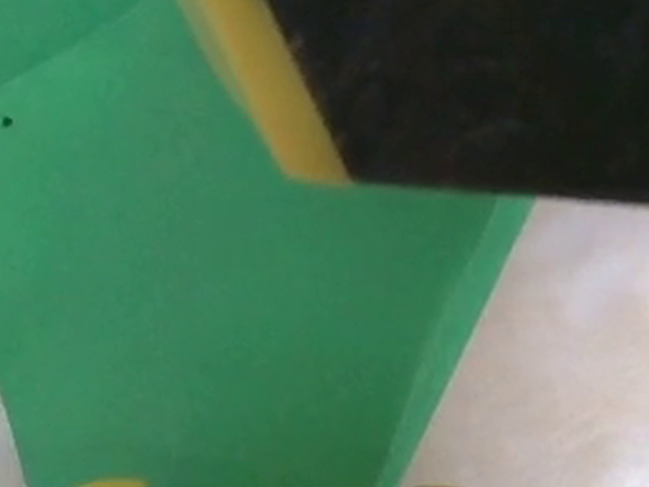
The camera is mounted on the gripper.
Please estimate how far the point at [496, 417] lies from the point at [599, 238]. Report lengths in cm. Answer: I get 2.7 cm.
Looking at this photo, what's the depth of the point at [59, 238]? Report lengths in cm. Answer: Approximately 12.3 cm.
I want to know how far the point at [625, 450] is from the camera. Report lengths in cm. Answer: Around 13.1 cm.
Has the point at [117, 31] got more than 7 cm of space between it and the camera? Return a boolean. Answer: true
